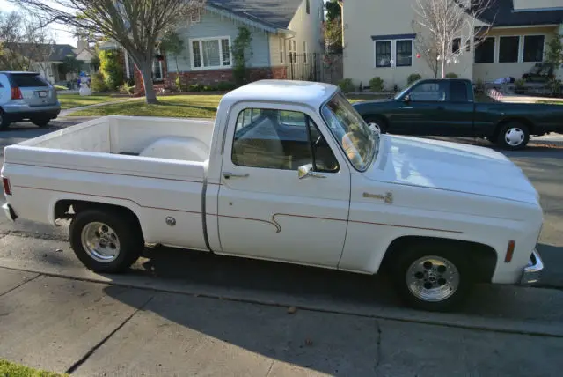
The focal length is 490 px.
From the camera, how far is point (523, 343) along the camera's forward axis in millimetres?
3729

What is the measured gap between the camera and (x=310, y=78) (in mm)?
28562

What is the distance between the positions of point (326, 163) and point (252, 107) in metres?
0.79

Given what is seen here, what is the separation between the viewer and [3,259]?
17.2 ft

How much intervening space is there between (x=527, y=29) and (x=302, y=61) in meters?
12.4

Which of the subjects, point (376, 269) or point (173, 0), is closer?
point (376, 269)

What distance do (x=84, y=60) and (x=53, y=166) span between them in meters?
58.1

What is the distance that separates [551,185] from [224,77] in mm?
20308

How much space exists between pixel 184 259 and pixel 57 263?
131cm

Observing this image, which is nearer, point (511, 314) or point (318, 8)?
point (511, 314)

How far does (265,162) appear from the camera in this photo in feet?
13.6

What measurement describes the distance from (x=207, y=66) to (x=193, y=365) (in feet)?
80.2

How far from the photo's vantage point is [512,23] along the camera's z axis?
22.5 metres

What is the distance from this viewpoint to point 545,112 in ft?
34.9

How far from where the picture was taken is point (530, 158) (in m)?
10.1

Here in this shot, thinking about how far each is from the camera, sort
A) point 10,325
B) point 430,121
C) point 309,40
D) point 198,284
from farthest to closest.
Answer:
point 309,40 > point 430,121 > point 198,284 > point 10,325

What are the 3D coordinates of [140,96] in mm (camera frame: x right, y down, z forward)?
(-7430, -4838, 25891)

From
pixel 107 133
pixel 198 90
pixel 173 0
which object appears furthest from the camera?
pixel 198 90

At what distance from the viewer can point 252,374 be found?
336cm

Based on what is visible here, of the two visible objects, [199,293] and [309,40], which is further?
[309,40]

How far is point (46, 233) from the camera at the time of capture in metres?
6.04

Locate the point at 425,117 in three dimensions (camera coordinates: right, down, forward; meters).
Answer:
(3.29, -1.62, 11.26)

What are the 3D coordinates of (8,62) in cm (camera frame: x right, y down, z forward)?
(-2103, -965, 3788)
